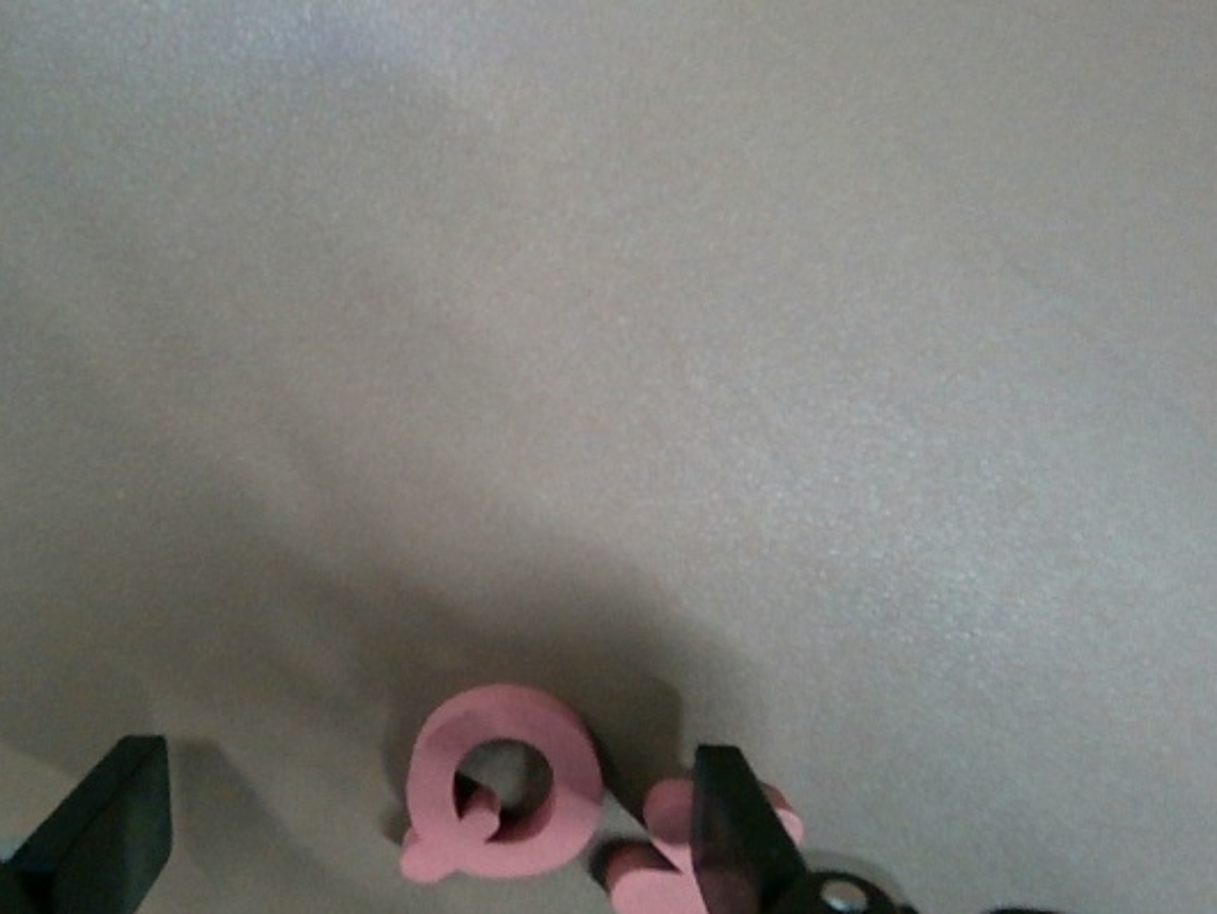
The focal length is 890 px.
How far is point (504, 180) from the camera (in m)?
0.137
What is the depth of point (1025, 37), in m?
0.133
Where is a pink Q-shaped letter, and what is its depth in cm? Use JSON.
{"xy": [453, 837], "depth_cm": 14.7}
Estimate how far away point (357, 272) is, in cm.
13.9
